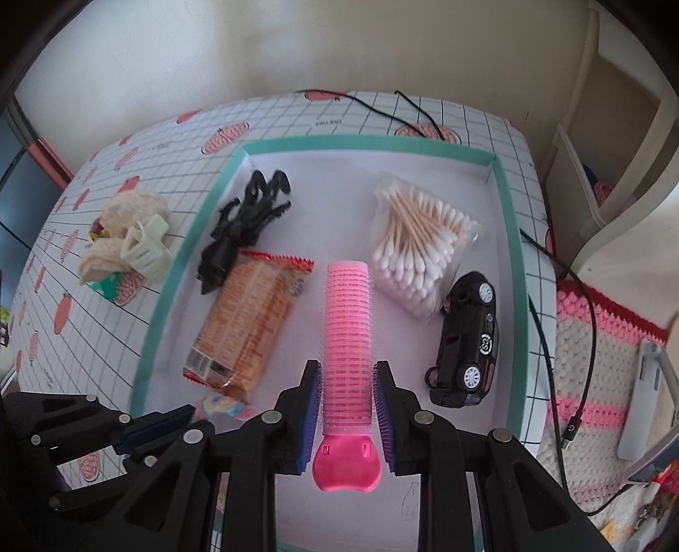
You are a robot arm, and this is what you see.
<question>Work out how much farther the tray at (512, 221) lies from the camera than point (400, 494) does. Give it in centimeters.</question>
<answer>Just about 3.1 centimetres.</answer>
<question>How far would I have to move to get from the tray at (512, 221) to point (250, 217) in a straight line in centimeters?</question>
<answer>I get 18.1 centimetres.</answer>
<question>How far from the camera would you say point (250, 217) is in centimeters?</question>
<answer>About 17.3 centimetres from the camera.</answer>
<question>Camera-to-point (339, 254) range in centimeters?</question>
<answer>It's 16.8 centimetres away.</answer>
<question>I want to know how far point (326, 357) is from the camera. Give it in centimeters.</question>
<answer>It's about 11.6 centimetres away.</answer>
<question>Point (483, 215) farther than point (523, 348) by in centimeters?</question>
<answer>About 5.5 centimetres.</answer>
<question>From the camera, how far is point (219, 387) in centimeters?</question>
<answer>Its depth is about 12.4 centimetres.</answer>
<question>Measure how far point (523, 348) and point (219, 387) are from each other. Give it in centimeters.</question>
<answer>Roughly 16.7 centimetres in a straight line.</answer>
